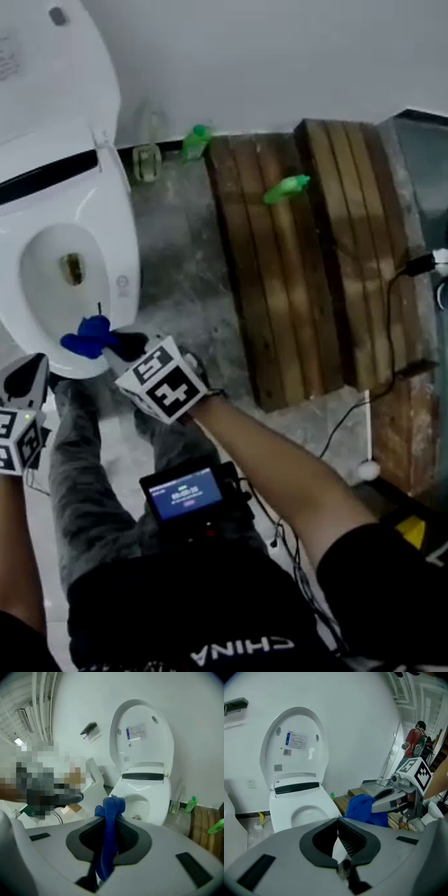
| the seat at [286, 816] z distance from camera | 280mm |
| the cloth at [360, 805] depth | 156mm |
| viewer distance to the spot at [386, 758] | 1561mm |
| the spot at [372, 768] depth value | 1348mm |
